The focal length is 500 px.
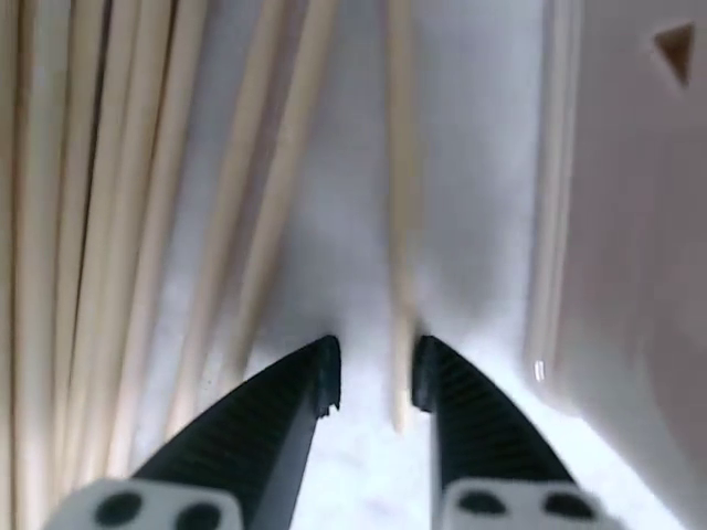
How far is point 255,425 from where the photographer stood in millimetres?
97

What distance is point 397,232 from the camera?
0.132 meters

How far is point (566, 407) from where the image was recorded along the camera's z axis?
0.152 m

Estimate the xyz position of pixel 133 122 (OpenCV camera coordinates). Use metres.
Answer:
(-0.054, -0.034, 0.118)

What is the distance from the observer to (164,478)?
0.269 feet

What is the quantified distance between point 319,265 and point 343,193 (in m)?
0.021

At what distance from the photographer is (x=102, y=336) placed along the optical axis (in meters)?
0.135

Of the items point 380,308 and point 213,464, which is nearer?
point 213,464

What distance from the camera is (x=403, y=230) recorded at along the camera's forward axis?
0.132 metres

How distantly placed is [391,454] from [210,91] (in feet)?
0.378

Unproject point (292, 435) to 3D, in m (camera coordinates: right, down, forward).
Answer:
(-0.014, 0.033, 0.098)

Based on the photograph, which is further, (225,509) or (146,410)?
(146,410)

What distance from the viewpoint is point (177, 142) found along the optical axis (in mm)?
122

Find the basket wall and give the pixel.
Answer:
(630,243)

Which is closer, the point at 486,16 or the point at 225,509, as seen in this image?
the point at 225,509

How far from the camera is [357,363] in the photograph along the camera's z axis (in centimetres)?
14.4

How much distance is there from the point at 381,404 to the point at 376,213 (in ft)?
0.189
